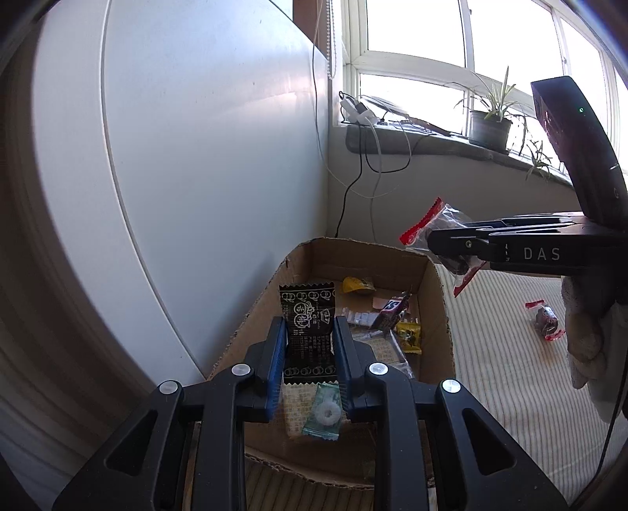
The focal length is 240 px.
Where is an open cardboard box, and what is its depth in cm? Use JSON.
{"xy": [438, 299], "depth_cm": 22.4}
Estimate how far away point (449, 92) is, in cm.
95.4
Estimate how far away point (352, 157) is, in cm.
60.7
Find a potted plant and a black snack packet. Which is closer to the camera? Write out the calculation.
Potted plant: pixel (491, 122), depth ≈ 46.5 cm
Black snack packet: pixel (307, 326), depth ≈ 11.6 cm
Compare the depths: 11.6 < 46.5
Answer: black snack packet
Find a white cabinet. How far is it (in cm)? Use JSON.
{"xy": [196, 157], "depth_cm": 14.1}
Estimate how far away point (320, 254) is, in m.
0.32
